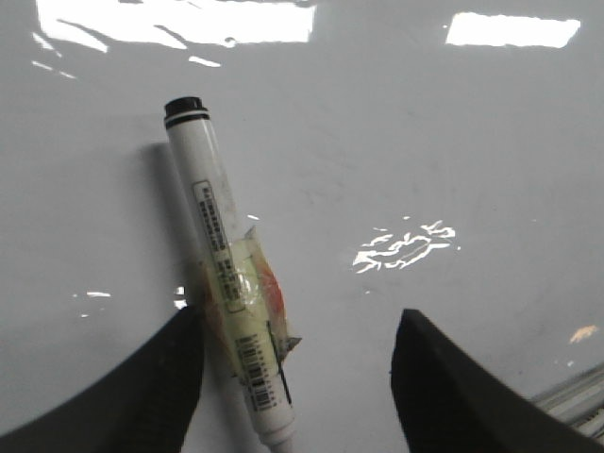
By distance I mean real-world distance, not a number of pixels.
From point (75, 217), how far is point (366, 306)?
0.397ft

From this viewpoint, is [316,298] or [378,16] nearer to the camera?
[316,298]

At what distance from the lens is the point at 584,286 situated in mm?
276

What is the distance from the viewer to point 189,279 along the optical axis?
0.171 metres

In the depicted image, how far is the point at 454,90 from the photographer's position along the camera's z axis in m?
0.249

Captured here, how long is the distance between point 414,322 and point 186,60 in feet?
0.441

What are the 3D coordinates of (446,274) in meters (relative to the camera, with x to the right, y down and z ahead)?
(0.071, 0.032, 0.228)

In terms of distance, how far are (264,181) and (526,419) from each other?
0.446 ft

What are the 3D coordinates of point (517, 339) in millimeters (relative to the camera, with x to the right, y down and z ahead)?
(112, 68, 244)

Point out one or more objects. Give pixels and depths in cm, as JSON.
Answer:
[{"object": "marker", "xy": [219, 237], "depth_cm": 15.1}]

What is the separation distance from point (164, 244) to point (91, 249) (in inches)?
0.95

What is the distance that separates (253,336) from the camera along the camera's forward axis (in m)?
0.152

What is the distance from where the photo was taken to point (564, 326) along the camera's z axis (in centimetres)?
26.3

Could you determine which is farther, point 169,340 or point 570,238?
point 570,238

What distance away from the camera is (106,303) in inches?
6.22

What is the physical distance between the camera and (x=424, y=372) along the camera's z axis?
0.093 m

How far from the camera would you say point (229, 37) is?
0.193 metres

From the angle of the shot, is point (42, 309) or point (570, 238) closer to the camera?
point (42, 309)
